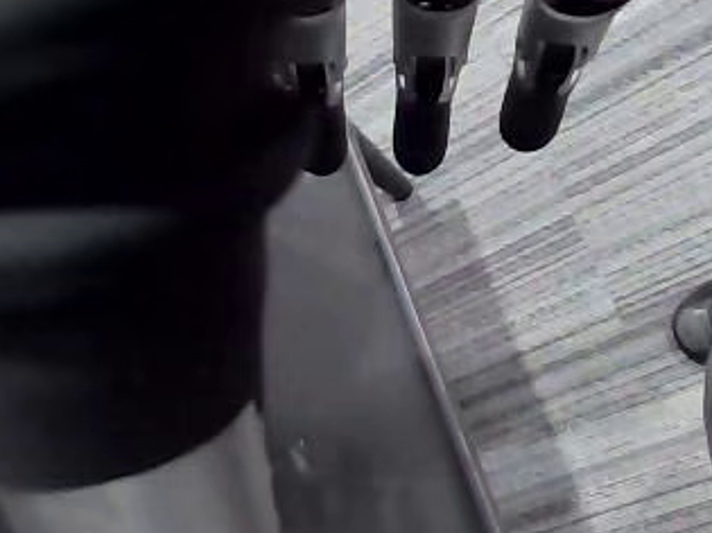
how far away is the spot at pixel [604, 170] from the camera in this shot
The depth is 0.626 metres.
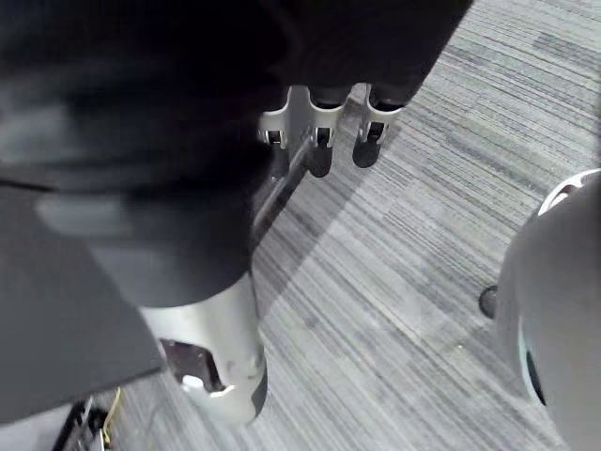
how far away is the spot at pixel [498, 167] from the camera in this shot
The depth is 0.547 metres.
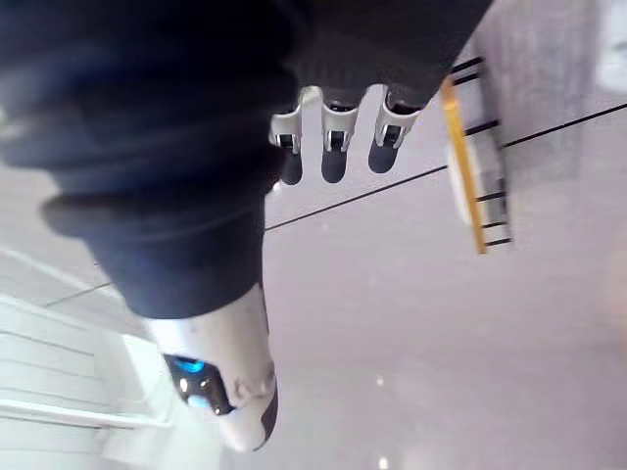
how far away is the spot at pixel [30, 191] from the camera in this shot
The depth is 0.450 metres.
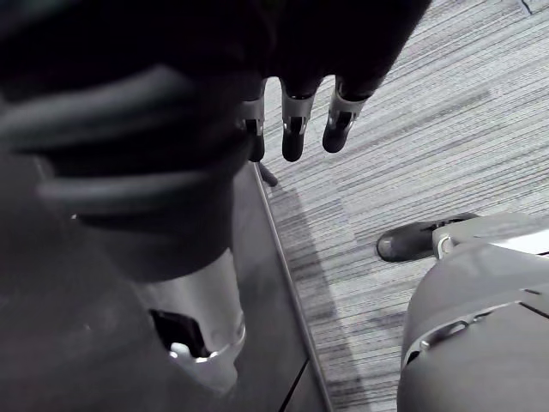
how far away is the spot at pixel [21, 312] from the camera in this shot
The depth is 0.102 metres.
